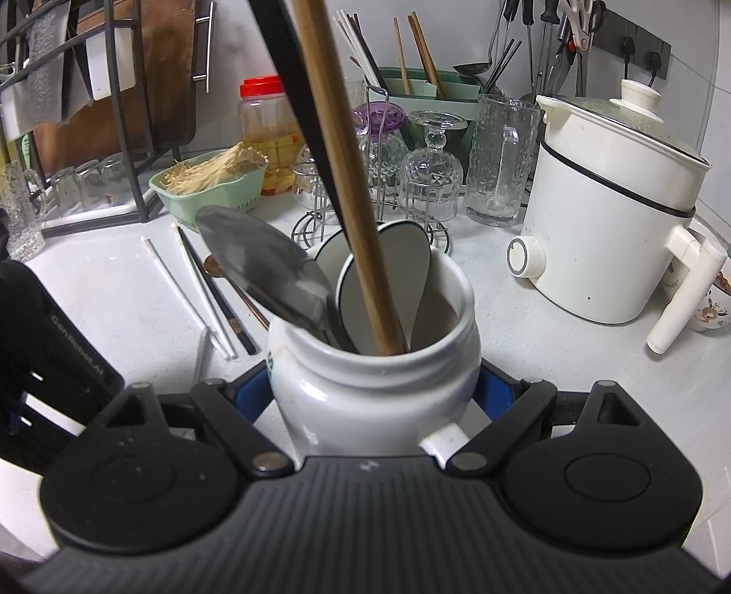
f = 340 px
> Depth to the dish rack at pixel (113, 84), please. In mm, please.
271
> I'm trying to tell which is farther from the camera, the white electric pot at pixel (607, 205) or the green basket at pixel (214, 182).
green basket
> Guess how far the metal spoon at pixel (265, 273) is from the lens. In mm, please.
86
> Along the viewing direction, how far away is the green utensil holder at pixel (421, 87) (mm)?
406
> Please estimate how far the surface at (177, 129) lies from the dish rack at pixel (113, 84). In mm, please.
136
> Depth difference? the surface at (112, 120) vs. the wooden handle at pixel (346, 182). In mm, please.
310
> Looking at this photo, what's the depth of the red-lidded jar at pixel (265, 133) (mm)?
410
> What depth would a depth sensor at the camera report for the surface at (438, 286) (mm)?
119
